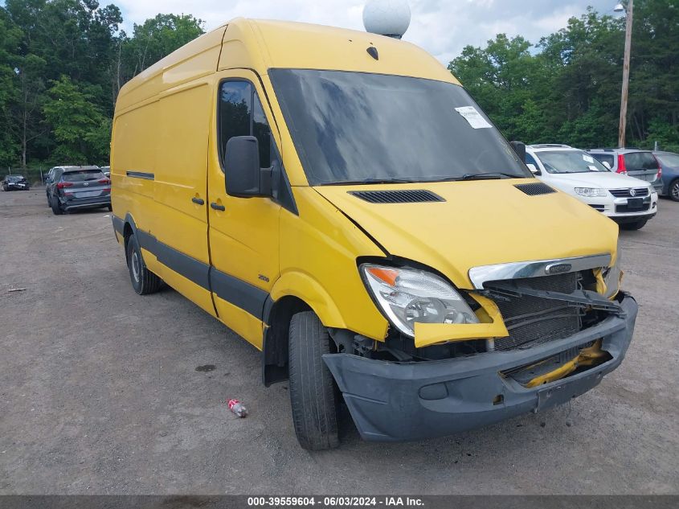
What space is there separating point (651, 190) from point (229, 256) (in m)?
9.80

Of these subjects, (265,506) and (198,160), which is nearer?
(265,506)

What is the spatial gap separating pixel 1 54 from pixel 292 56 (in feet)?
203

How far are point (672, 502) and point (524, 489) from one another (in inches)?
27.9

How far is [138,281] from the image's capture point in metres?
7.20

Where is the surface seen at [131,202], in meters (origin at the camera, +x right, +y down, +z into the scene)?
(-2.51, -0.63, 7.00)

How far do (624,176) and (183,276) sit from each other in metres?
9.87

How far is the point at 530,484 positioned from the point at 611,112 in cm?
4093

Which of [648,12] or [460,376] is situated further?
[648,12]

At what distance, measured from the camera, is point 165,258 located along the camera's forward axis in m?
5.78

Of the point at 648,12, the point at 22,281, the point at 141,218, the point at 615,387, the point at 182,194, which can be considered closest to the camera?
the point at 615,387

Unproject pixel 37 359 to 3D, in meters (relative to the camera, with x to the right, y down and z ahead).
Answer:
(-2.67, 0.92, 5.14)

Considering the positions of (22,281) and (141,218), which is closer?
(141,218)

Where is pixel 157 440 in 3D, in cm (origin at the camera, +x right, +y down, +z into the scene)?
(-115, 117, 366)

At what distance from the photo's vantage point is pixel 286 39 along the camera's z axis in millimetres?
3977

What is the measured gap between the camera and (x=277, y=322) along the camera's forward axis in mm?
3717

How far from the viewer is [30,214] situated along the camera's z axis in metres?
21.1

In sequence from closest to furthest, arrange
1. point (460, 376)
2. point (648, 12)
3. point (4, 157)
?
point (460, 376)
point (648, 12)
point (4, 157)

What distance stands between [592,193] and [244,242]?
8841 mm

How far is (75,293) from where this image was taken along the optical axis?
7.54m

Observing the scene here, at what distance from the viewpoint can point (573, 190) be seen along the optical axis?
1106 cm

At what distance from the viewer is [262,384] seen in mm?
4453

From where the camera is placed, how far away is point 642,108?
3481 cm
